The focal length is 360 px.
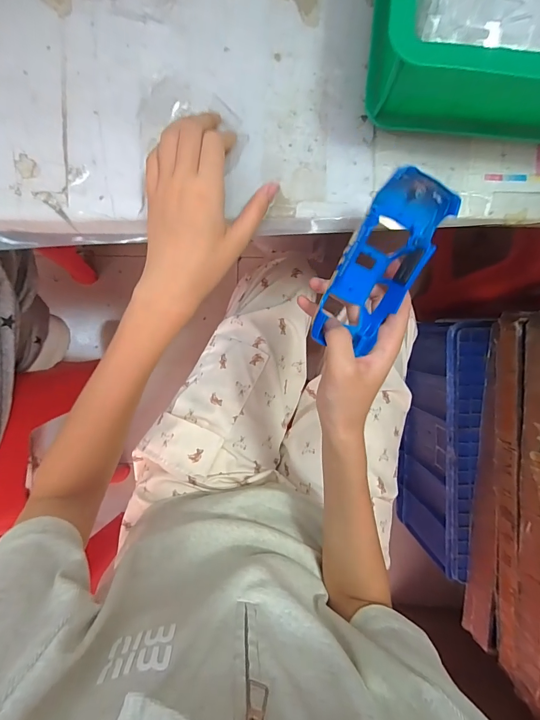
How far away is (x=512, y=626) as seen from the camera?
2.087 ft

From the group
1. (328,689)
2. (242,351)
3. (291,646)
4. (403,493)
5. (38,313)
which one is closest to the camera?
(328,689)

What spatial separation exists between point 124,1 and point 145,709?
472 mm

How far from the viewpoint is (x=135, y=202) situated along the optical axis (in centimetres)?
29.3

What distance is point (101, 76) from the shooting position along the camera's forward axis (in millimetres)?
287

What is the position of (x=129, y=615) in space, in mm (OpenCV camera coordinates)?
(-102, 185, 257)

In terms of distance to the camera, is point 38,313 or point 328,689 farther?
point 38,313

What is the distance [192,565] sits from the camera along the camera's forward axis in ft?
1.108

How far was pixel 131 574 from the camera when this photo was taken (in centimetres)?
28.3

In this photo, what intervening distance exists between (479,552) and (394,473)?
1.256 feet

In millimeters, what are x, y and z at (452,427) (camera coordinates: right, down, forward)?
(393, 144, 765)

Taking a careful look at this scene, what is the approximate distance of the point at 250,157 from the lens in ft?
0.953

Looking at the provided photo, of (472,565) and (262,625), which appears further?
(472,565)

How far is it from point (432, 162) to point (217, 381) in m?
0.353

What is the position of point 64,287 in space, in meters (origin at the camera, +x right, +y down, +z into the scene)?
(-0.585, -0.207, 1.013)

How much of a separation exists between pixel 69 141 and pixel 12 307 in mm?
328

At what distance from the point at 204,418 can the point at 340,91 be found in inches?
15.15

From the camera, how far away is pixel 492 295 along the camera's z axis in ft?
2.476

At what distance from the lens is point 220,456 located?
1.559ft

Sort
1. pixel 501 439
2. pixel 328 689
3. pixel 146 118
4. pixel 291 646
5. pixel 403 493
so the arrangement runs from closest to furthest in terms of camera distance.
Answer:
pixel 328 689, pixel 291 646, pixel 146 118, pixel 501 439, pixel 403 493

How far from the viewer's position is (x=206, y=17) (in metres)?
0.285

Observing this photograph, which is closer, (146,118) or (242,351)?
(146,118)

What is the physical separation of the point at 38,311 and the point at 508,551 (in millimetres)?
995
